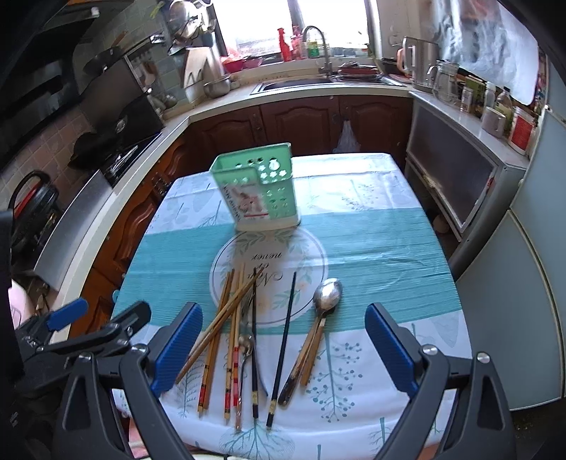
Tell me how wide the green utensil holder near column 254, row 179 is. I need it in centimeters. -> 11.8 centimetres.
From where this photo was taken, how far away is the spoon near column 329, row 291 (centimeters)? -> 29.8 centimetres.
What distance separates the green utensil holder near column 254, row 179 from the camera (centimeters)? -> 32.0 centimetres.
